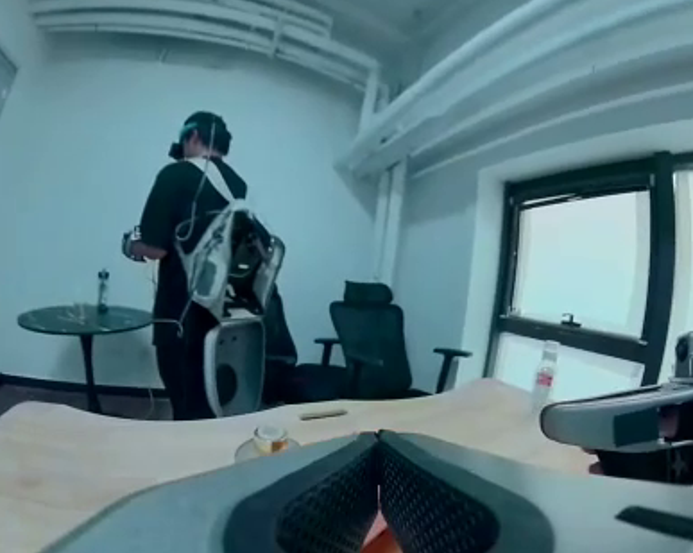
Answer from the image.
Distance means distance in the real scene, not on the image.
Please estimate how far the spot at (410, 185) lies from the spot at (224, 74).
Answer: roughly 174.4 centimeters
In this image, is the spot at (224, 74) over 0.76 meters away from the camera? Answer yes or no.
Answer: yes
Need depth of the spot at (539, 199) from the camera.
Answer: It's roughly 133.9 centimeters from the lens.
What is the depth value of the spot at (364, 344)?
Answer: Its depth is about 151.6 centimeters.
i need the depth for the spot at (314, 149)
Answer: Its depth is about 215.0 centimeters.
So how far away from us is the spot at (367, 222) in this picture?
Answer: About 236.5 centimeters from the camera.
